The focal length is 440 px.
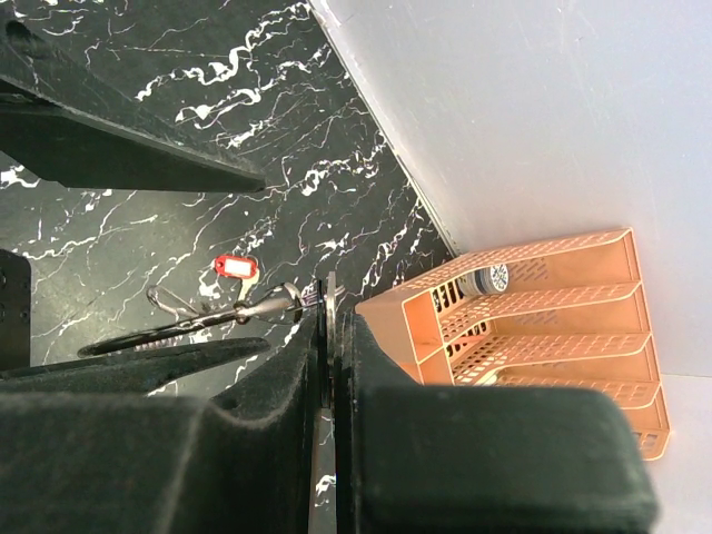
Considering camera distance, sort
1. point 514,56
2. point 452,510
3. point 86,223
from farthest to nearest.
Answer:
point 514,56 > point 86,223 > point 452,510

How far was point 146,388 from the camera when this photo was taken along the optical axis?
0.378 feet

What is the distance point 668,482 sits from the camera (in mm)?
608

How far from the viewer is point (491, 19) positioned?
0.54 m

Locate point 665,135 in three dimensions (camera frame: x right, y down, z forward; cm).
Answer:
(38.1, -16.8, 53.3)

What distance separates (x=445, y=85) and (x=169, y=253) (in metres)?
0.44

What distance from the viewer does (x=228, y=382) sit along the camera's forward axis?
0.47 meters

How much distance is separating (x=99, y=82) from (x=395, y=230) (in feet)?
1.92

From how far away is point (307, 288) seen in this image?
1.824 ft

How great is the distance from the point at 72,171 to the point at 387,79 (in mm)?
598

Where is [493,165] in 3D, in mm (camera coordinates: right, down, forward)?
(210, -163, 673)

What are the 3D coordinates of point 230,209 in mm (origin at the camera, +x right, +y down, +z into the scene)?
(-143, -70, 496)

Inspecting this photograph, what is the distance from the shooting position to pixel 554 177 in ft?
2.09

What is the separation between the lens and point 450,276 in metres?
0.65

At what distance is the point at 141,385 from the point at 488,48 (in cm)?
60.0

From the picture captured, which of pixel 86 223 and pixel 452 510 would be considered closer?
pixel 452 510

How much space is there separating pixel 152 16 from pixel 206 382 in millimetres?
389

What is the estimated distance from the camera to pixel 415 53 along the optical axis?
0.62 m

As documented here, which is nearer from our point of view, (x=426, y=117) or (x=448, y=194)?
(x=426, y=117)

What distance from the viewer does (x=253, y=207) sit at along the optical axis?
0.52 m

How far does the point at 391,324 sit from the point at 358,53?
0.41 meters

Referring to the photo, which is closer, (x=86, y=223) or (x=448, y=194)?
(x=86, y=223)

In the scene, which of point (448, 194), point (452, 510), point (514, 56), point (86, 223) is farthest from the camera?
point (448, 194)
